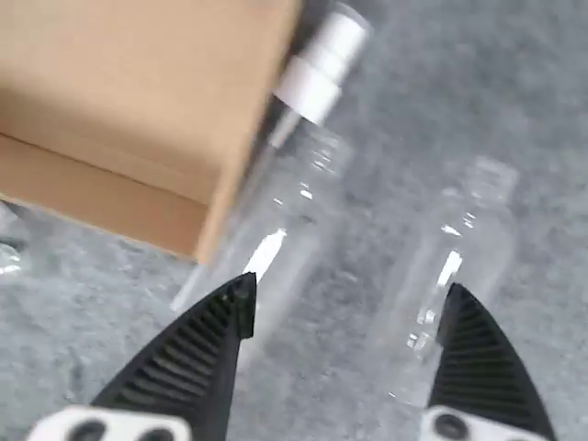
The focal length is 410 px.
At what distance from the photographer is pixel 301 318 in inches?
8.60

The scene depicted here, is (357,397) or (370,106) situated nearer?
(370,106)

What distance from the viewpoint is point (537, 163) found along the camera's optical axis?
18.7cm

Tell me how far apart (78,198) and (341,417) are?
7.25 inches

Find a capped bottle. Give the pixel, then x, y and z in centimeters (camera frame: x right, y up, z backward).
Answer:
(286, 211), at (-0.8, 0.5, -19.7)

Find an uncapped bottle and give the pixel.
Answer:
[441,277]

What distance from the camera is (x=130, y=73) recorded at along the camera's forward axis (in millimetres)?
175

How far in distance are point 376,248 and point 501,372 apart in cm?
11.6

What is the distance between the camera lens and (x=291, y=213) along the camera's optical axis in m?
0.20

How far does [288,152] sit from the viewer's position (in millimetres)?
187

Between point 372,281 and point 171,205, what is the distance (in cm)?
10.5

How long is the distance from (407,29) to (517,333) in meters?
0.16

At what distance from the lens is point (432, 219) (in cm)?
19.8

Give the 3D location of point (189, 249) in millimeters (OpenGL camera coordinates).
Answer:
(-44, -11, -163)

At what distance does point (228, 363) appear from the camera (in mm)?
100

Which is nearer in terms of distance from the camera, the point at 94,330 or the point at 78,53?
the point at 78,53

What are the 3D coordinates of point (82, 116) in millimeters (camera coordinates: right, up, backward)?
(-96, 46, -182)

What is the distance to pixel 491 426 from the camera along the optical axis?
77mm

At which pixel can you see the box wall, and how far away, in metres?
(139,110), 0.181 metres
